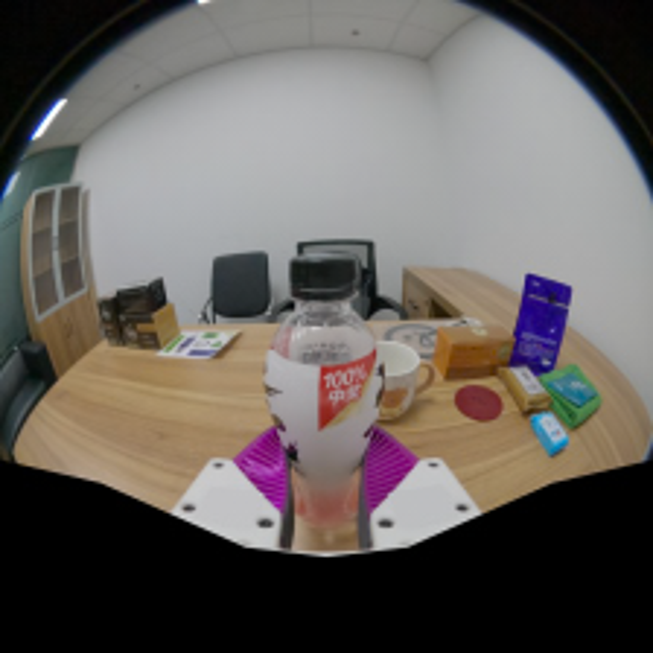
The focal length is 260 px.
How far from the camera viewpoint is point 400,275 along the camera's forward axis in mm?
1684

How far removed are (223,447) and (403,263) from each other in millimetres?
1624

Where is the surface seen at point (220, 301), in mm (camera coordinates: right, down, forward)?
(-658, -147, 1472)

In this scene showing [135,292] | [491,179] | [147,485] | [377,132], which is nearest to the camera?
[147,485]

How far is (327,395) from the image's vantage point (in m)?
0.091

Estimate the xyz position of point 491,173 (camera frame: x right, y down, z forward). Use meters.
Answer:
(0.860, -0.797, 0.934)

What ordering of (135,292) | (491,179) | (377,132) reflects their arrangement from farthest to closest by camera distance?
(377,132) → (491,179) → (135,292)

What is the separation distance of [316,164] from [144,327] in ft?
4.667

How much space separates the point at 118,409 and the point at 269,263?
1447 millimetres

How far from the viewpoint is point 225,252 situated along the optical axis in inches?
63.68

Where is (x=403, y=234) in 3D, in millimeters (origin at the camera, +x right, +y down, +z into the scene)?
(512, -608, 1579)

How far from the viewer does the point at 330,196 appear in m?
1.489

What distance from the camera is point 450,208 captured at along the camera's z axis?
1.463 meters

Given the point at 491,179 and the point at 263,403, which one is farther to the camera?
the point at 491,179

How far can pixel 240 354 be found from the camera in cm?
52.7

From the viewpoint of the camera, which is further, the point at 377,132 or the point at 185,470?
the point at 377,132

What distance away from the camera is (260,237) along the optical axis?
1.588 metres

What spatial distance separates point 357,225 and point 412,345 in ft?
4.057

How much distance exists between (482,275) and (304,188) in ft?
3.944

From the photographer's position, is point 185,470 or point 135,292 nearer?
point 185,470

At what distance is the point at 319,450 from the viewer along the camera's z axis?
0.101m

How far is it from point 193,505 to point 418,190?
1.818 metres

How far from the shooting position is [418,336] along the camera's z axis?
1.870ft
